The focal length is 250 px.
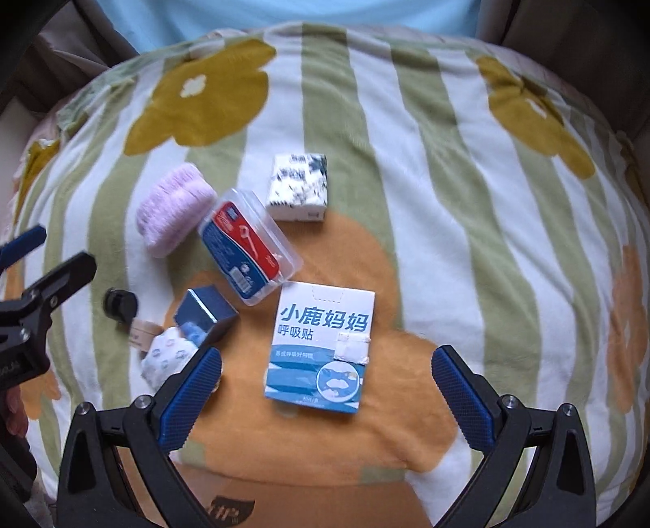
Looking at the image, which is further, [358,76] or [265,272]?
[358,76]

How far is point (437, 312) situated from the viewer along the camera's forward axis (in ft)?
0.621

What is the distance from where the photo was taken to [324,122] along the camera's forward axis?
24.6 cm

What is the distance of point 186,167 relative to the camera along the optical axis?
7.53 inches

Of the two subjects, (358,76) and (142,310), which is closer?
(142,310)

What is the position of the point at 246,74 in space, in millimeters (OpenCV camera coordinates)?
(-118, -299, 270)

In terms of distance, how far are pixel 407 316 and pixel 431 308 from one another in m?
0.021

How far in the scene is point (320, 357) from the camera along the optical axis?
165 mm

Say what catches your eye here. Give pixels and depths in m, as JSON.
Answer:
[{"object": "blanket", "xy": [507, 243], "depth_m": 0.203}, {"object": "blue-and-white box", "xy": [320, 345], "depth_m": 0.167}, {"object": "black-and-white tissue pack", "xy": [298, 186], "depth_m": 0.200}, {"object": "dark blue box", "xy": [207, 312], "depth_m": 0.173}, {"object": "patterned white pouch", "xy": [168, 358], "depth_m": 0.160}, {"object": "red-blue label", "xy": [249, 247], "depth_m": 0.173}]

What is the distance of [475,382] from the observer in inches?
2.97

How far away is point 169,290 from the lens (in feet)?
0.707

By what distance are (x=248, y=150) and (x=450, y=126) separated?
0.249 meters

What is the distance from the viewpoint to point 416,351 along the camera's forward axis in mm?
185

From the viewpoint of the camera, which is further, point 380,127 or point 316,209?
point 380,127

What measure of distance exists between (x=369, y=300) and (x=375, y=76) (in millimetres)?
307

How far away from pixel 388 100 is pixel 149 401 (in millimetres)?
353

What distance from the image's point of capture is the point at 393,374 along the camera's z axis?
7.12 inches

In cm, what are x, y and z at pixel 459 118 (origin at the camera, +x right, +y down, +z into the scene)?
(18.0, -21.1, 25.3)
